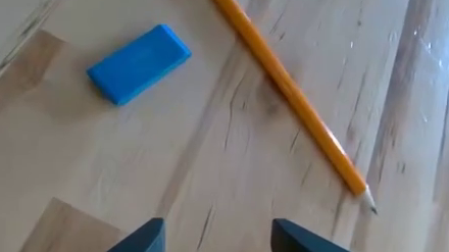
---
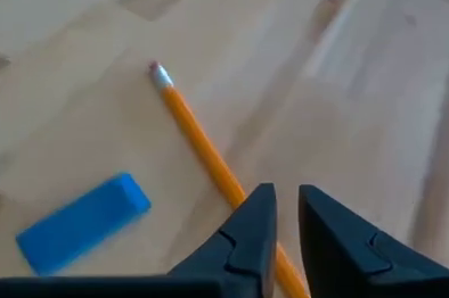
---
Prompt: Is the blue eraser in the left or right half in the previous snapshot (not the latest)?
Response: left

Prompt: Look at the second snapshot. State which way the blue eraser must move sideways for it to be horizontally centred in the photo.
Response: right

